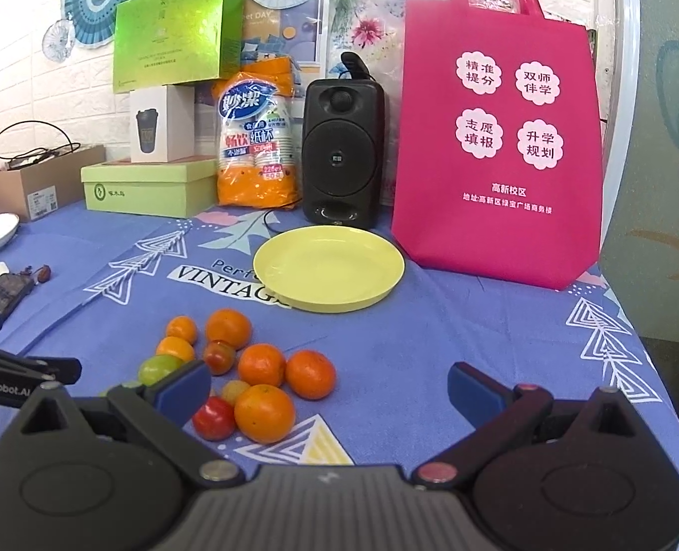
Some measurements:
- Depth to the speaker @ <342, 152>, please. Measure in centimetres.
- 53.6 centimetres or so.
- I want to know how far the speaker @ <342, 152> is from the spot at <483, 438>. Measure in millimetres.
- Somewhere around 518 millimetres.
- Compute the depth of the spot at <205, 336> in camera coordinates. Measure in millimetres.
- Depth: 352 millimetres.
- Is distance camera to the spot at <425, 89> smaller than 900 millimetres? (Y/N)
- Y
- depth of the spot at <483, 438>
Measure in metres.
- About 0.067 metres.
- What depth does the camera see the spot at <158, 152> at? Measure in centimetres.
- I'd estimate 61.1 centimetres.
